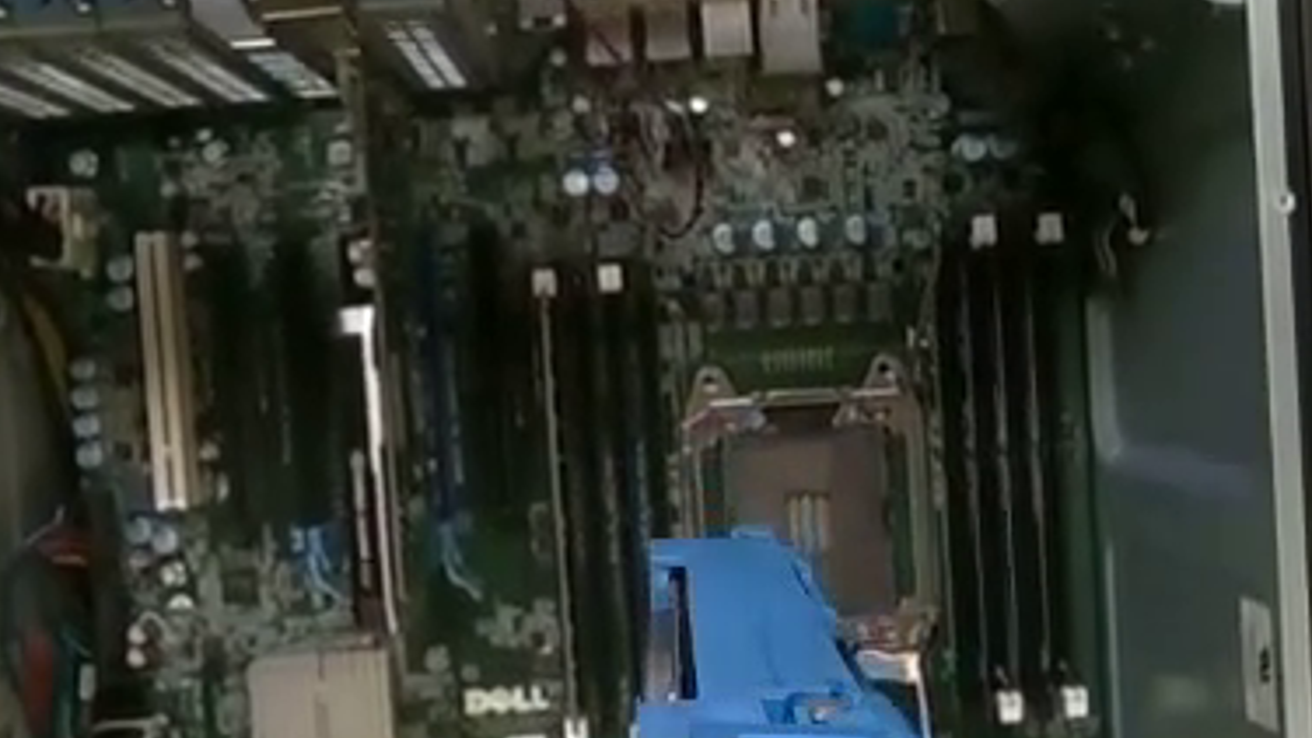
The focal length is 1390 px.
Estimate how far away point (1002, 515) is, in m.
0.445
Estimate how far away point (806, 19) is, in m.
0.407
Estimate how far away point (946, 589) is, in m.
0.445
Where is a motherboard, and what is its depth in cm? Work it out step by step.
Pixel: (295, 424)
Edges: (89, 502), (1081, 444)
Span in pixels = sqrt((1081 - 89)**2 + (502 - 444)**2) = 994 px
Actual span ~ 31.8 cm
Depth = focal length * actual span / span in pixels = 1390 * 31.8 / 994 = 44.5 cm
